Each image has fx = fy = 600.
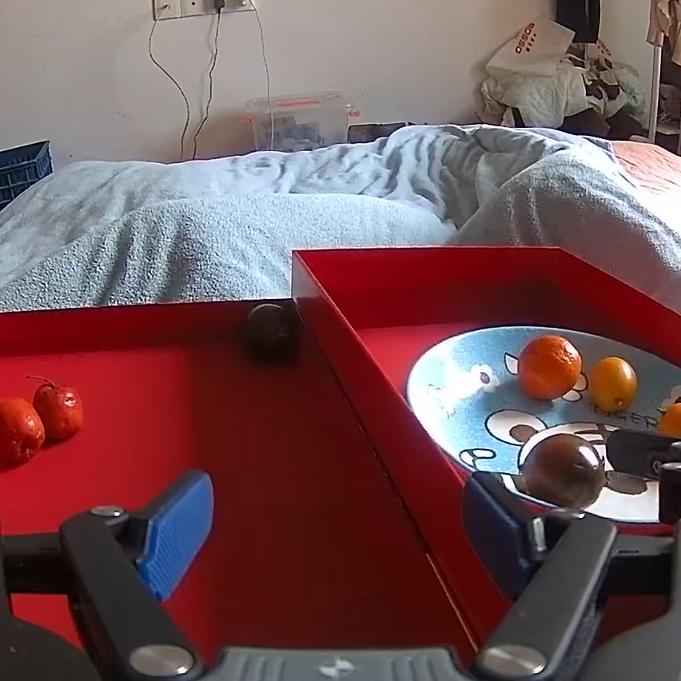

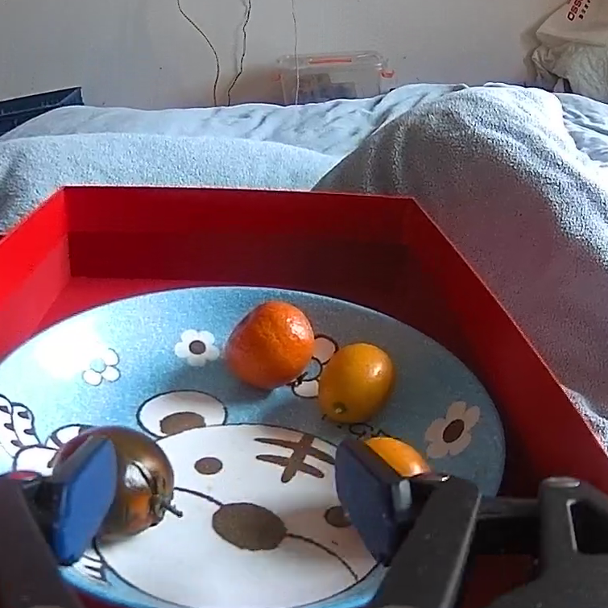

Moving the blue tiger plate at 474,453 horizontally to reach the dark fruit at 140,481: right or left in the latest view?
left
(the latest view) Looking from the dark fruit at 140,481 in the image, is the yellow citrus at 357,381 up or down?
up
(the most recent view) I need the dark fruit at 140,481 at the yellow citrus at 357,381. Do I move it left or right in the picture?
right
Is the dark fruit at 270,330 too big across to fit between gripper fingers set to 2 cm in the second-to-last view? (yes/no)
yes
